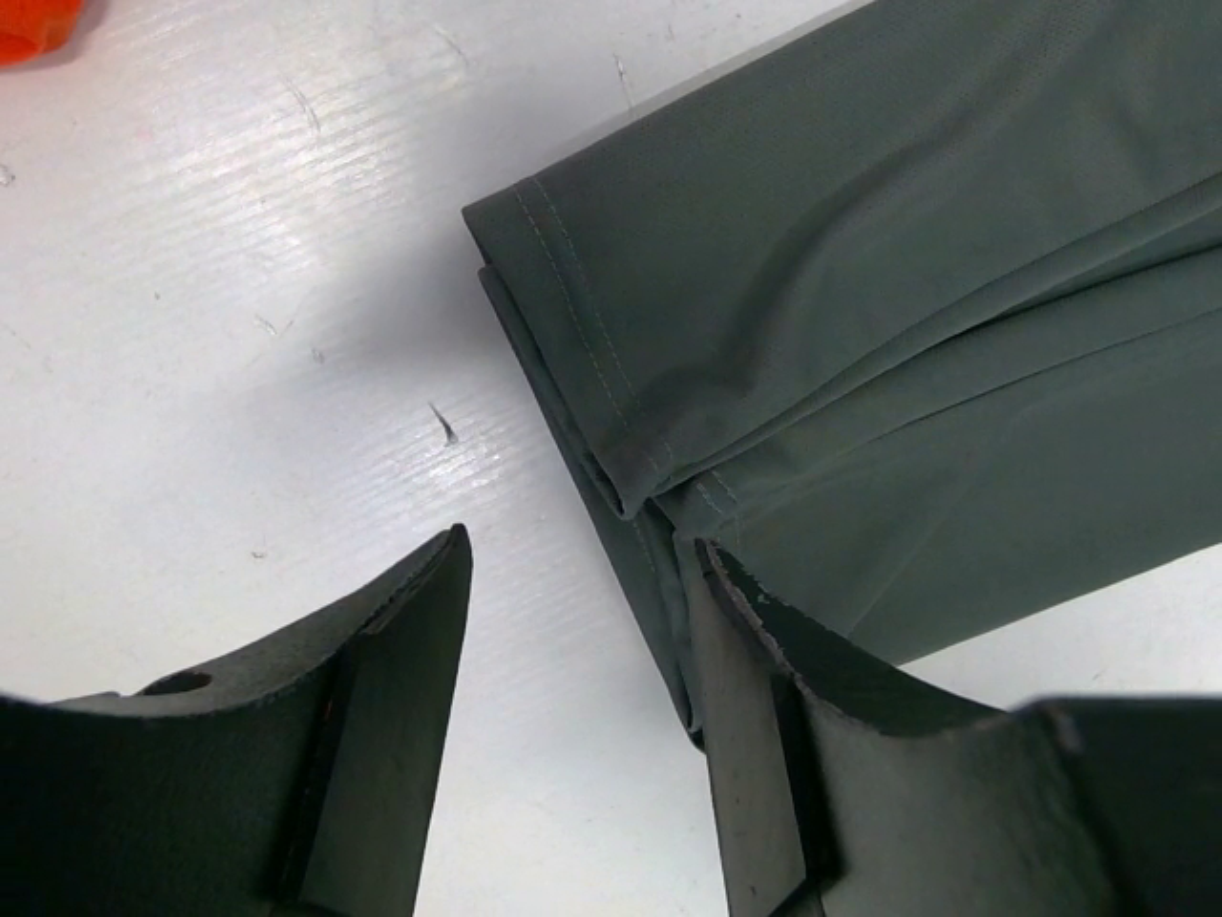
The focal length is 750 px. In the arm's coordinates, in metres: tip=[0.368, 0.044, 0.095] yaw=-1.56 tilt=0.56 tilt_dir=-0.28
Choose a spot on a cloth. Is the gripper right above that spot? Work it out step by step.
Cloth: at (863, 319)
Spot straight below the gripper: (542, 430)
Gap right in the picture ≈ 0.097 m
Gap up in the picture ≈ 0.032 m
Picture right, in the arm's axes = (cos(yaw), sin(yaw)) = (cos(-1.56), sin(-1.56)) = (0.011, -1.000)
Picture up, in the arm's axes = (-sin(yaw), cos(yaw)) = (1.000, 0.011)
Move = gap right × picture right + gap up × picture up = 0.097 × (0.011, -1.000) + 0.032 × (1.000, 0.011) = (0.033, -0.097) m
New position = tip + move = (0.368, 0.044) + (0.033, -0.097) = (0.401, -0.053) m
Distance to move = √(0.033² + (-0.097)²) = 0.102 m
Lined up (within 0.02 m)? 0.102 ≥ 0.02, so no
